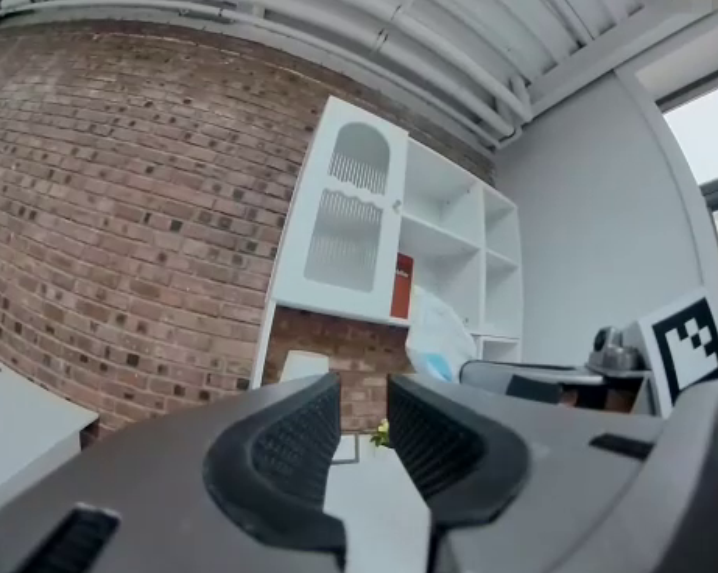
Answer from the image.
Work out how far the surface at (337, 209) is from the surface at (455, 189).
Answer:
68 centimeters or so.
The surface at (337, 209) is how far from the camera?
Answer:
That's 59 centimeters.
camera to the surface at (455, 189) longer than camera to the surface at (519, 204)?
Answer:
no
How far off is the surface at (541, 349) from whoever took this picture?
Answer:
Depth: 113 centimeters.
